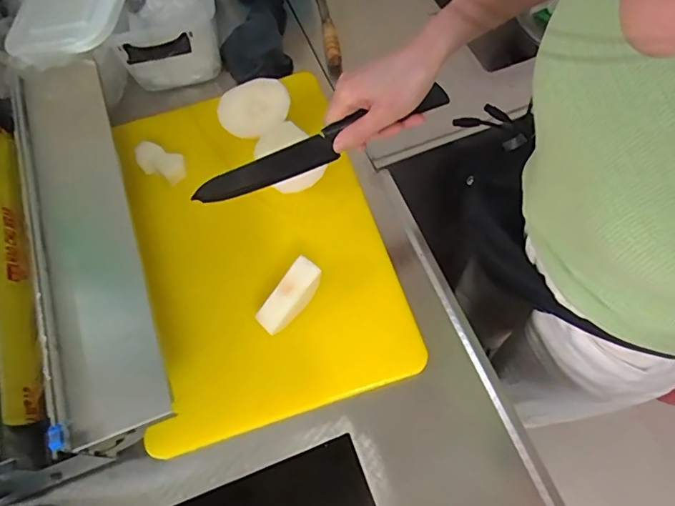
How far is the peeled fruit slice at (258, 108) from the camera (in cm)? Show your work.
Edges: (217, 108), (289, 108)
Actual size across the line of sight ≈ 9.7 cm
Size in pixels = 289 - 217 = 72 px
Focal length ≈ 490 px
Distance = focal length * actual size / size in pixels = 490 * 9.7 / 72 = 66.0 cm
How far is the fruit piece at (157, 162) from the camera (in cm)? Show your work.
Edges: (134, 151), (186, 174)
Actual size across the line of sight ≈ 7.5 cm
Size in pixels = sqrt((186 - 134)^2 + (174 - 151)^2) = 57 px
Distance = focal length * actual size / size in pixels = 490 * 7.5 / 57 = 64.5 cm
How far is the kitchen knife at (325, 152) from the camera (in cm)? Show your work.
Edges: (203, 201), (443, 89)
Actual size across the line of sight ≈ 24.7 cm
Size in pixels = sqrt((443 - 203)^2 + (201 - 89)^2) = 265 px
Distance = focal length * actual size / size in pixels = 490 * 24.7 / 265 = 45.7 cm
